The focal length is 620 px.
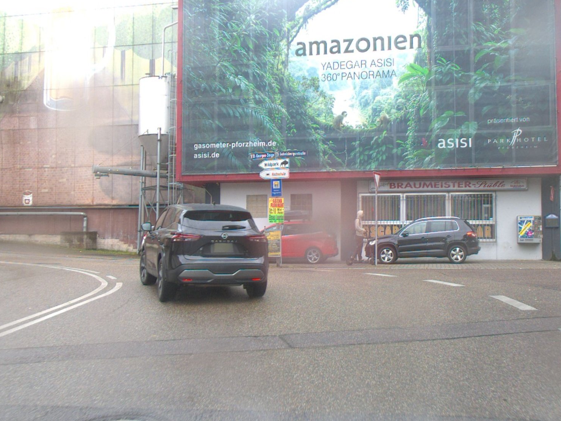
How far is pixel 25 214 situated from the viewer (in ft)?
124

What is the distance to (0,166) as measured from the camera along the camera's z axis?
39351mm

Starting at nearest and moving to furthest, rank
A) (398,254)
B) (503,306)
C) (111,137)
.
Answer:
(503,306) < (398,254) < (111,137)

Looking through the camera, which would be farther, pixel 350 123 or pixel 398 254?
pixel 350 123

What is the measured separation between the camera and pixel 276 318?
8.69 metres

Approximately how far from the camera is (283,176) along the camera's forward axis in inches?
881

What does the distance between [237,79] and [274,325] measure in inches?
782

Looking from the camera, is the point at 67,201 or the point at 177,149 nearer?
the point at 177,149

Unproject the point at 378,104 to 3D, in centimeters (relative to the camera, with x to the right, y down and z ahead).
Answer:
(404, -414, 2519)

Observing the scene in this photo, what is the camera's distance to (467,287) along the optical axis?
37.9 ft

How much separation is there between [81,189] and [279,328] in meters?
32.4

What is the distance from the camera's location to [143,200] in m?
35.2

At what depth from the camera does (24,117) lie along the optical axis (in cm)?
3884

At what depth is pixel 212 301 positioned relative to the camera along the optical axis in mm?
9793

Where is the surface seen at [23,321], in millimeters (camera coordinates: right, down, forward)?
(-3585, 1480, 8703)

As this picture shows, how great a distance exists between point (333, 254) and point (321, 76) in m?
7.19

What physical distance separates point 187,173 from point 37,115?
645 inches

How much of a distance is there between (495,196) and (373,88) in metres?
6.55

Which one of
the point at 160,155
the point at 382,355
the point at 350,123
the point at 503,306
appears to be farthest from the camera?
the point at 160,155

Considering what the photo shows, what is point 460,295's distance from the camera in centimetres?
1069

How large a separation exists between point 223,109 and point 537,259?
46.5 feet

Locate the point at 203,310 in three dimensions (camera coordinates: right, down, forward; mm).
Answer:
(-1183, 1468, 9532)
